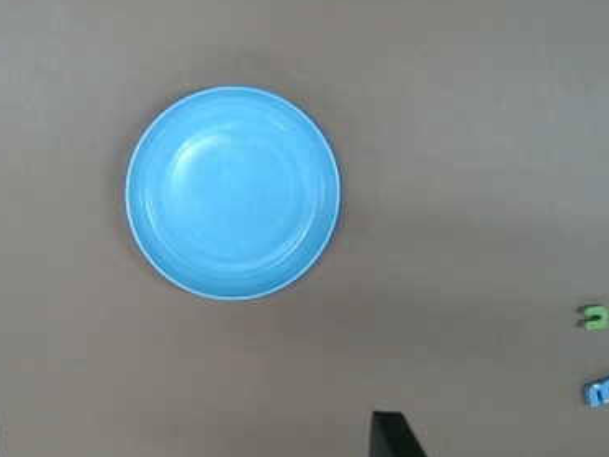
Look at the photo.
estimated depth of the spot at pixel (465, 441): 69 cm
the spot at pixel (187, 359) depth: 63 cm
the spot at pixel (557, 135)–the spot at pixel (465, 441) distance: 33 cm
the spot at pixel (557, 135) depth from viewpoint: 66 cm
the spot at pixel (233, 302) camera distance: 63 cm
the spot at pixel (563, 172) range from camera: 67 cm
